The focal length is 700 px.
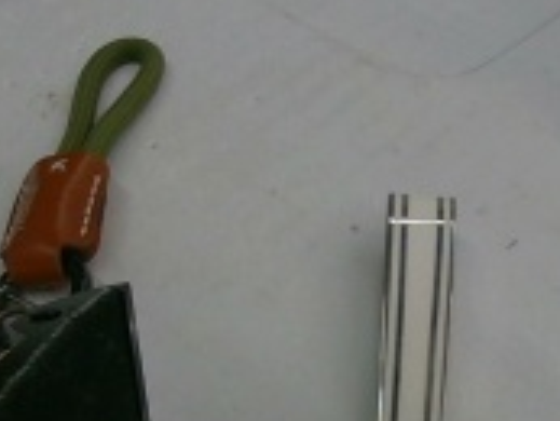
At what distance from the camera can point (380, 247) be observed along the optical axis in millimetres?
193

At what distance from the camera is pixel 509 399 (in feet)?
0.517

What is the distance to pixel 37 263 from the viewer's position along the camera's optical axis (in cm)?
18.2

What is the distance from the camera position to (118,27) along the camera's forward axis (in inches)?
10.69

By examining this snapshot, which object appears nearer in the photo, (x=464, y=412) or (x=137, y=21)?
(x=464, y=412)

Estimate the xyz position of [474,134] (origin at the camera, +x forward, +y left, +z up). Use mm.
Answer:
(225, -64, 25)

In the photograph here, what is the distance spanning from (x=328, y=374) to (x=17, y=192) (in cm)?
10.5

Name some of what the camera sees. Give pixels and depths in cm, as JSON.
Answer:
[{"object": "silver key strap", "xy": [415, 357], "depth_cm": 16.0}]

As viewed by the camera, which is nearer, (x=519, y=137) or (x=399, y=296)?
(x=399, y=296)

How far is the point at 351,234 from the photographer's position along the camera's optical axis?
197 mm

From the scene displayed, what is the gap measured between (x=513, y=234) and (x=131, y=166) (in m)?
0.114

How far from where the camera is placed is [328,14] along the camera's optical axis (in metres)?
0.275

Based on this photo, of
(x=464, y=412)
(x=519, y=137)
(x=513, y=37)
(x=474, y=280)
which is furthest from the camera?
(x=513, y=37)

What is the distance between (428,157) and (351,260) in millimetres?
49

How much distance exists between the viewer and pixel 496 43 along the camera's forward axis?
260 mm

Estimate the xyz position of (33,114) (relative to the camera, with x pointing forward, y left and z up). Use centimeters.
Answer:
(23.8, 7.4, 2.9)

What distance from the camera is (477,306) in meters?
0.177

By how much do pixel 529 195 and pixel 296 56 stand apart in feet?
0.323
